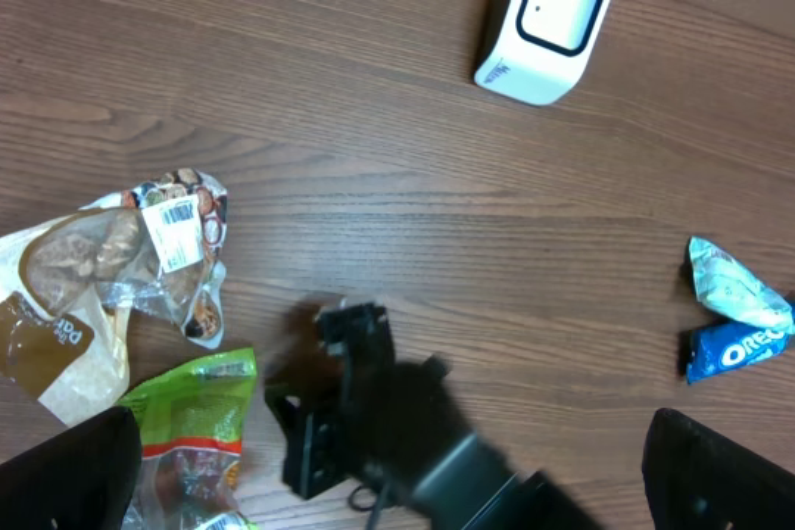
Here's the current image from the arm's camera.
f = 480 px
Work out how far left or right the packet located at (103, 270) is from the claw. Round it. Answer: left 20 cm
What's the forward offset of the packet located at (103, 270) from the fingertips along the tool axis? Round it. Answer: 23 cm
